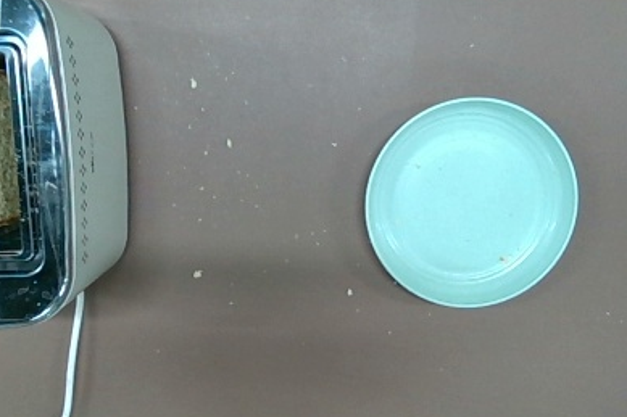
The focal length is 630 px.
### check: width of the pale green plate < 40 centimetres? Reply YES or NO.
YES

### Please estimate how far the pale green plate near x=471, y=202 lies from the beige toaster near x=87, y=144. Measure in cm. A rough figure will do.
Straight line: 36 centimetres.

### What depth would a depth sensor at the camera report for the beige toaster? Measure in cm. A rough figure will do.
47 centimetres from the camera.

